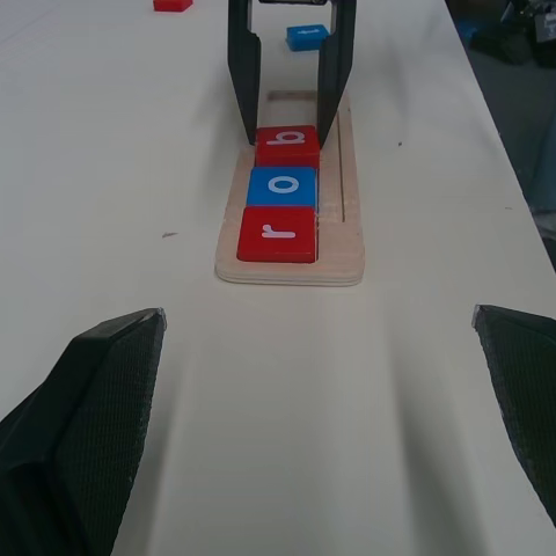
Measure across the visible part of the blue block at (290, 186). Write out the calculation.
Physical size ≈ 3.1 cm
Edges: (249, 185), (317, 188)
Apparent size = √((317 - 249)² + (188 - 185)²) = 68 px
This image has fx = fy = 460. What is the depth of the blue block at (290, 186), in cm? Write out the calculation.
Depth = focal length · physical size / apparent size = 460 · 3.1 / 68 = 21.0 cm
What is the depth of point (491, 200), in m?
0.219
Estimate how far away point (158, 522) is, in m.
0.125
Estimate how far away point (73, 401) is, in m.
0.065
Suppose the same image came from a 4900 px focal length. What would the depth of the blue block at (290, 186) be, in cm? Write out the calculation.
Depth = focal length · physical size / apparent size = 4900 · 3.1 / 68 = 223.4 cm
